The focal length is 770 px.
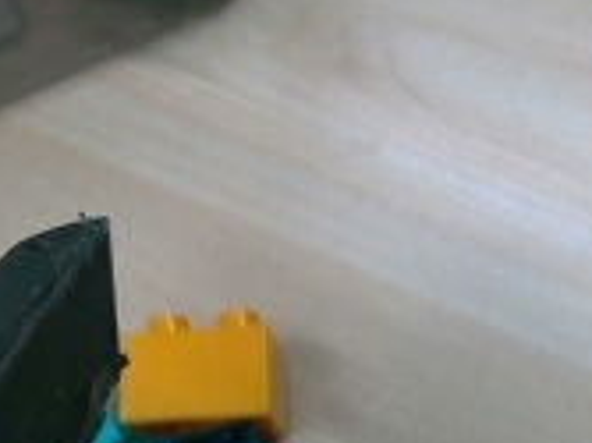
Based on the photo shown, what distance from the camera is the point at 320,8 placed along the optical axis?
0.233 meters

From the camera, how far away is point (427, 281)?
19.5 cm

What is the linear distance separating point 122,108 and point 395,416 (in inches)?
4.63

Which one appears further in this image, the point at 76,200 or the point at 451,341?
the point at 76,200

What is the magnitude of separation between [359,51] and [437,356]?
9.3 centimetres

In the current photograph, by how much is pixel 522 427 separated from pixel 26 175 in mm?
150

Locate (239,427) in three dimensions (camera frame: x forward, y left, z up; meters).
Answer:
(0.170, 0.012, -0.045)

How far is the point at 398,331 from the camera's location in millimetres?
191

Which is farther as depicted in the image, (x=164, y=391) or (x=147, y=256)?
(x=147, y=256)

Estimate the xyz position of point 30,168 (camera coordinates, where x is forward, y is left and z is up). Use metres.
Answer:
(0.223, 0.076, 0.015)

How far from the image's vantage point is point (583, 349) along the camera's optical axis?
184mm

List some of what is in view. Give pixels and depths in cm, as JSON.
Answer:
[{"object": "orange brick", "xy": [203, 373], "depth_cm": 16.0}]

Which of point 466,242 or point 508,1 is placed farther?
point 508,1

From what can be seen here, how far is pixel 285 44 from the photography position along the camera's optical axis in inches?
9.05

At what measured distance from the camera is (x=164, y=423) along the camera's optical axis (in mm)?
160

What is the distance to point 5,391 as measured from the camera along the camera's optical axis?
0.068 metres

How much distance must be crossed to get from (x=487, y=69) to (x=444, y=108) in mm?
18

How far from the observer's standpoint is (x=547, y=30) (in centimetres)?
22.1
